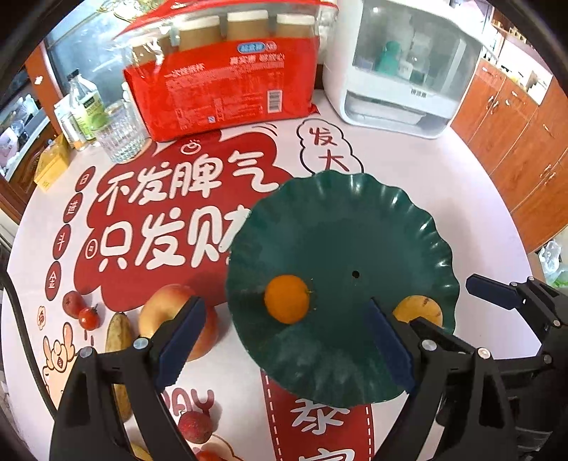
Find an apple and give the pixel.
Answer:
[169, 315]

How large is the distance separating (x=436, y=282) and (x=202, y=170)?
0.32 metres

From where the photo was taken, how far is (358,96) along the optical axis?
0.28 meters

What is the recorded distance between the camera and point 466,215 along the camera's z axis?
259 millimetres

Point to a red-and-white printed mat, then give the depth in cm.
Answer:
(170, 212), 24.1 cm

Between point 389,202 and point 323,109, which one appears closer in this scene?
point 389,202

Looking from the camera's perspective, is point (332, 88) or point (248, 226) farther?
point (332, 88)

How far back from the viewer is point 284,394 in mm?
160

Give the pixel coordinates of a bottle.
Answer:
(85, 106)

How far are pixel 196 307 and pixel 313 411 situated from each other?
0.15m

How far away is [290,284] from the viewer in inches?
6.56

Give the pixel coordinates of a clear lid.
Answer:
(401,70)

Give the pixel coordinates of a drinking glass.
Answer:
[121,132]

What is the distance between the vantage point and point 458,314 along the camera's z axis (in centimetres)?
19.1

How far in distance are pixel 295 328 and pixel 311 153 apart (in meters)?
0.23

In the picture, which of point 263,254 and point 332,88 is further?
point 332,88

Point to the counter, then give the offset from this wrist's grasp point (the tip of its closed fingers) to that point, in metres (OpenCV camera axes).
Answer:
(444, 177), offset (0.283, -0.146, 0.163)

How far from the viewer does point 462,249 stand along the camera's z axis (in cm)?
23.1

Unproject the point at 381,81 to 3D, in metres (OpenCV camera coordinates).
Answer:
(0.144, -0.232, 0.233)

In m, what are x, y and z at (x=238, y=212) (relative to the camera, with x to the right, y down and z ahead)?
(-0.051, -0.032, 0.243)

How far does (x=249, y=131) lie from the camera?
0.32 m

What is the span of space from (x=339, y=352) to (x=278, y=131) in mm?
315

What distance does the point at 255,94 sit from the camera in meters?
0.27
